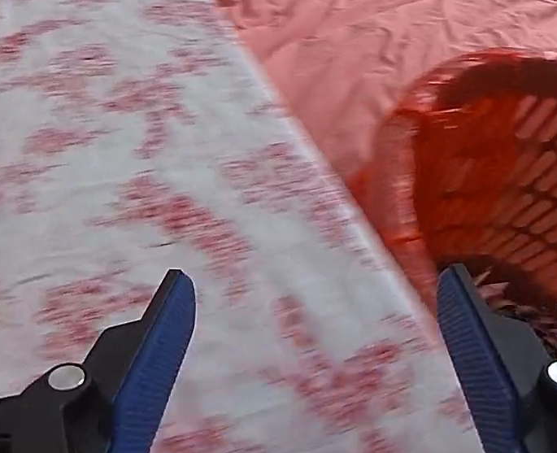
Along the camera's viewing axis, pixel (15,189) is 21cm out.
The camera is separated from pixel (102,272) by 19cm.
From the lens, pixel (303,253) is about 20cm away.
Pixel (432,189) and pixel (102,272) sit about 24cm from each other.
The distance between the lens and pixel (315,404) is 16cm.
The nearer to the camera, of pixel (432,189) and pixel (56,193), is pixel (56,193).
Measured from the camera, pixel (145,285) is 19cm away.
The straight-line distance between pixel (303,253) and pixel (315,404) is 6cm.
